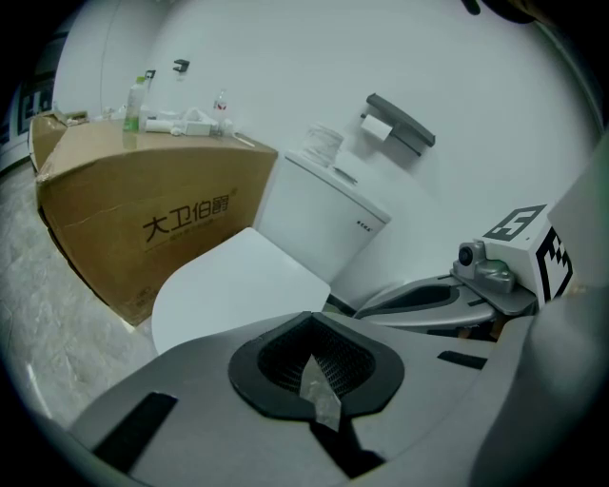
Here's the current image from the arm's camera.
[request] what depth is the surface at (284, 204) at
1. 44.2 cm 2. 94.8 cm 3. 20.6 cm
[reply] 1. 44.2 cm
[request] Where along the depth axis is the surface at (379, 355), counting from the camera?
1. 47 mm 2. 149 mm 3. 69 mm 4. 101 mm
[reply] 1. 47 mm
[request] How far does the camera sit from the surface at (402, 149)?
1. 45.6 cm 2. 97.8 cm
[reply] 1. 45.6 cm
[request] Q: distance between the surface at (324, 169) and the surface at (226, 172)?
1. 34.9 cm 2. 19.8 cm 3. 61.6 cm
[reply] 1. 34.9 cm
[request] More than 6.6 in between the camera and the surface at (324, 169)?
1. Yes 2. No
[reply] 1. Yes
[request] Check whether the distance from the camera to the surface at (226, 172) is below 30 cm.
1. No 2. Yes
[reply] 1. No
